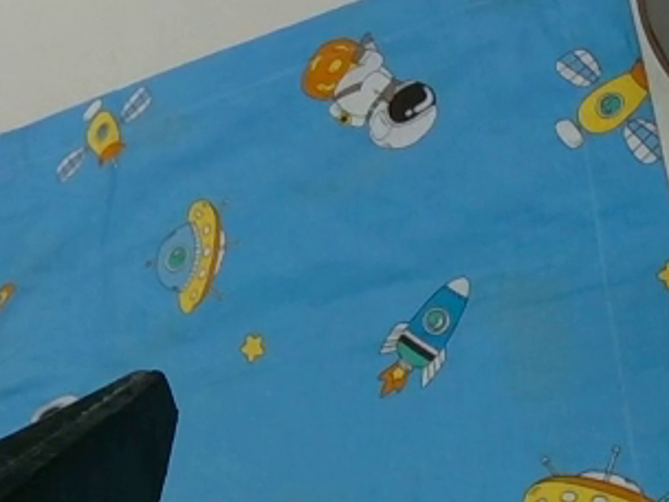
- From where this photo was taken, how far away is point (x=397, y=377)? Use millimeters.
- 359 mm
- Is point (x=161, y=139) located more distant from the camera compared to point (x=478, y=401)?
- yep
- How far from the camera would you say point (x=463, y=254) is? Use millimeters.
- 364 mm
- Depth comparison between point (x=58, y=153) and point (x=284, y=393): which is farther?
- point (x=58, y=153)
